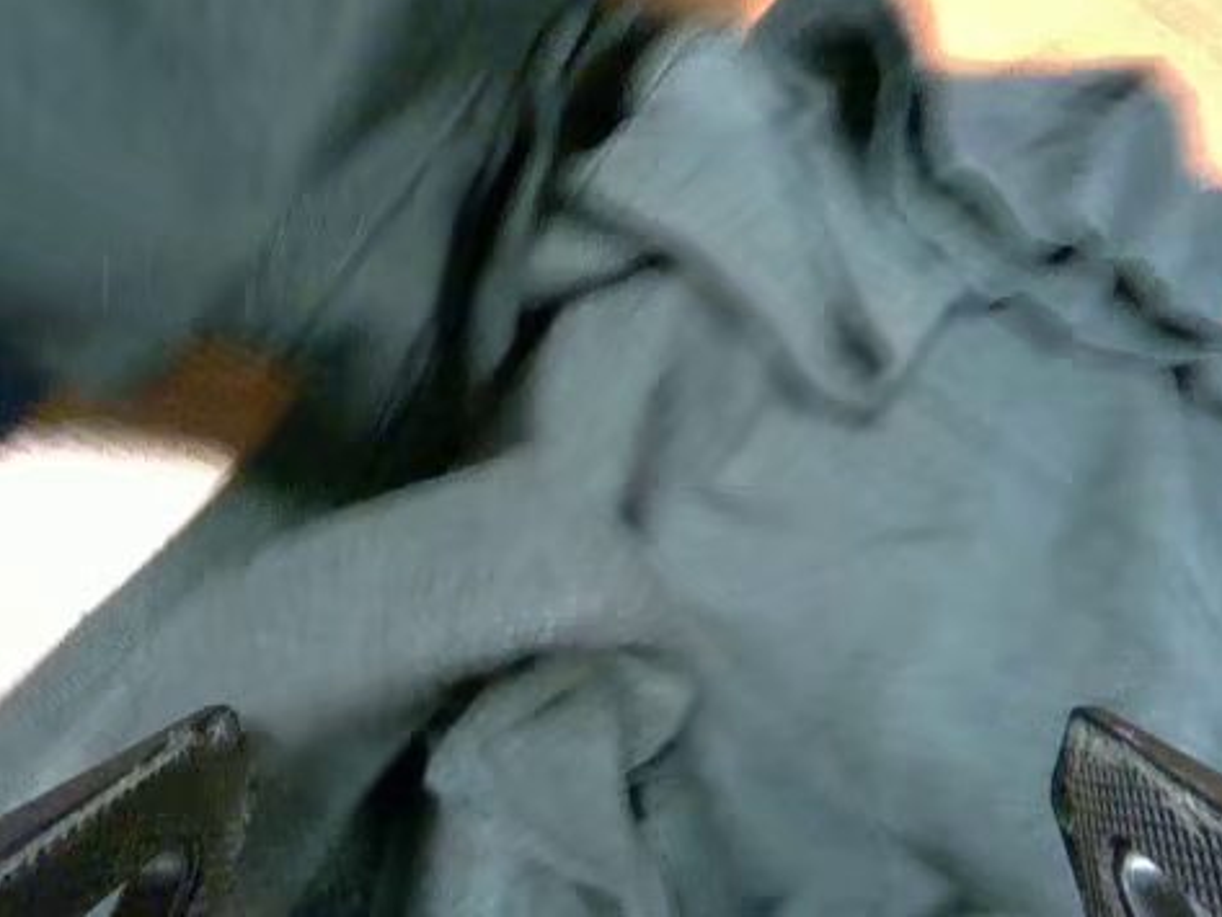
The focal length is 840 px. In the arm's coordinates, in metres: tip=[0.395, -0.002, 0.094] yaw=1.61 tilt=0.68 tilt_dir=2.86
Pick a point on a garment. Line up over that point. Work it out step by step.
Garment: pixel (714, 313)
Going straight down, the gripper lands at: (546, 680)
Offset right in the picture ≈ 0.033 m
Offset up in the picture ≈ 0.082 m
Picture right, in the arm's axes = (cos(yaw), sin(yaw)) = (cos(1.61), sin(1.61)) = (-0.039, 0.999)
Picture up, in the arm's axes = (-sin(yaw), cos(yaw)) = (-0.999, -0.039)
Move = offset right × picture right + offset up × picture up = 0.033 × (-0.039, 0.999) + 0.082 × (-0.999, -0.039) = (-0.083, 0.030) m
Goal = tip + move = (0.395, -0.002) + (-0.083, 0.030) = (0.312, 0.028) m
Length of the move = √((-0.083)² + 0.030²) = 0.088 m
Already lined up (within 0.02 m)? 0.088 ≥ 0.02, so no
